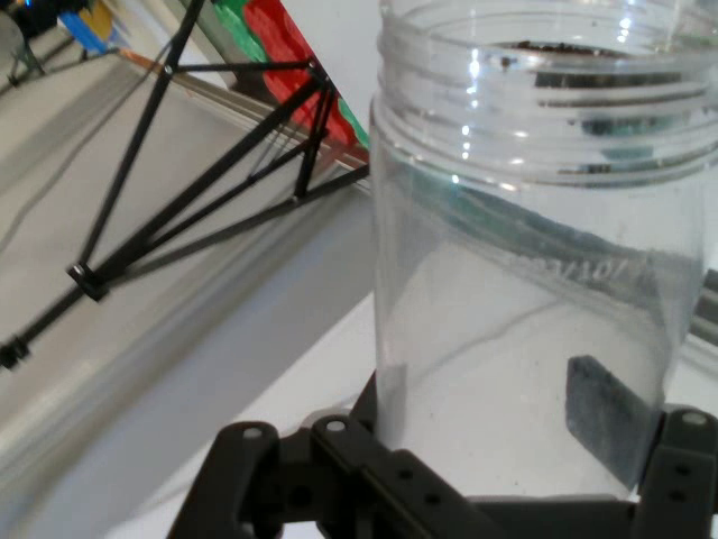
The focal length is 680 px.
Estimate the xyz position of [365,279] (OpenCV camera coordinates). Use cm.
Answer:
(1.0, 1.5, 107.1)

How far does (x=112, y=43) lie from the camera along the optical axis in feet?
7.531

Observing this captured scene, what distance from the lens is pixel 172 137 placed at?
2.042 meters

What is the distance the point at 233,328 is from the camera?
3.743 feet

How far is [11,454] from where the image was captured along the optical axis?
1132 millimetres

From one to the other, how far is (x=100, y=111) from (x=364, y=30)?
2.099m

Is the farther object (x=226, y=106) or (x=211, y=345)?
(x=226, y=106)

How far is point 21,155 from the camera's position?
2542mm

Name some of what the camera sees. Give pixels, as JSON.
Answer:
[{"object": "jar", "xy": [539, 258]}]

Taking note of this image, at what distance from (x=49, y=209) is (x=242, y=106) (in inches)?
29.26

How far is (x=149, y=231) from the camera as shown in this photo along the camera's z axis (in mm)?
967

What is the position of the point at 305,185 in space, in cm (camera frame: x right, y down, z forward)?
(-7.3, -11.5, 92.8)

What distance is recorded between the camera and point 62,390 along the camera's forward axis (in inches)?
46.38

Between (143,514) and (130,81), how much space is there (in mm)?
2026

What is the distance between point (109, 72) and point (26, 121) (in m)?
0.396

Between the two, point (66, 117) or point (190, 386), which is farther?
point (66, 117)

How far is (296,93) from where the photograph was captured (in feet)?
3.371

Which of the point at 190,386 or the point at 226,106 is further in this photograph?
the point at 226,106
